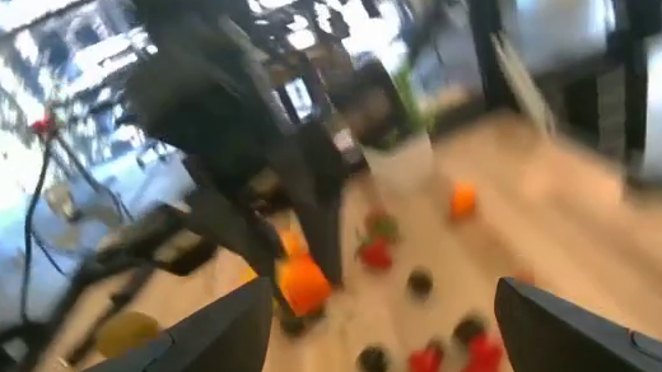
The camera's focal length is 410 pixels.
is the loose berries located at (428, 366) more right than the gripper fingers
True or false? true
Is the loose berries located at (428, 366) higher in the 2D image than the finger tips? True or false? false
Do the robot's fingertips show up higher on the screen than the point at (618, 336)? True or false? true
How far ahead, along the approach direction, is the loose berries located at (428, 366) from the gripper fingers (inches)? 6.0in
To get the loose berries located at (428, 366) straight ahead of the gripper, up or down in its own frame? down
